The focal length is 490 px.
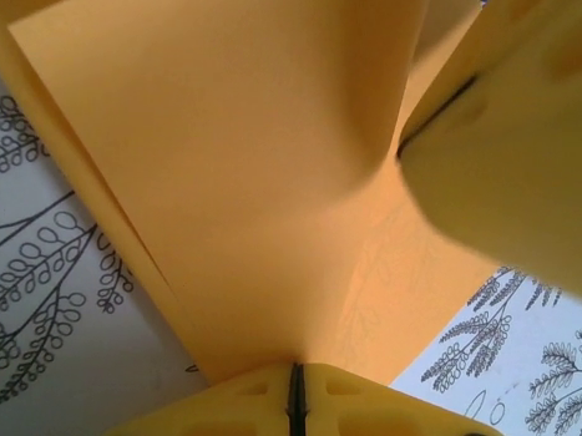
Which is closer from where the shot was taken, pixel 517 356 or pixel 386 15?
pixel 386 15

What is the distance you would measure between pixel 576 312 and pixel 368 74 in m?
0.111

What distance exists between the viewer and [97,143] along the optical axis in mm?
69

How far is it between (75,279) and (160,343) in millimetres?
18

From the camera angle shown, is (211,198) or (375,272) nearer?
(211,198)

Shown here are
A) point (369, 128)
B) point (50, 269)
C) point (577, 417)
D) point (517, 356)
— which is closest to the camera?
point (50, 269)

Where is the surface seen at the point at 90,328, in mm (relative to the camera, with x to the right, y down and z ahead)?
(-31, 17, 74)

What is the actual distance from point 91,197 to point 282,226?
3.2 cm

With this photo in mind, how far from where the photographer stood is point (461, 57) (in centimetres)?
6.9

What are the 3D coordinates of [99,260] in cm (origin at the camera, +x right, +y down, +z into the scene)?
(-2.9, 0.7, 7.4)

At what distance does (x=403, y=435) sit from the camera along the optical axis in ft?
0.231

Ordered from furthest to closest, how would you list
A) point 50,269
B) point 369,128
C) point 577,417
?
point 577,417, point 369,128, point 50,269

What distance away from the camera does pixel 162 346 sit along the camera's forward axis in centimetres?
8.1

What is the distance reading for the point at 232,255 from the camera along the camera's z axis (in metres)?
0.083

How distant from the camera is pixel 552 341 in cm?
14.6

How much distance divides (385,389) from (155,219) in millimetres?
45

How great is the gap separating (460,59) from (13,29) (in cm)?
6.1

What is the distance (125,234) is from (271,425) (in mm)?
35

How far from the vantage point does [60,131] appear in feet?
0.218

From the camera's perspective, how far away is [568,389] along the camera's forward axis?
0.154 m

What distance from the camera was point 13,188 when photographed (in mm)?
67

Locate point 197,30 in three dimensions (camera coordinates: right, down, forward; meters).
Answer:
(-0.014, -0.028, 0.073)
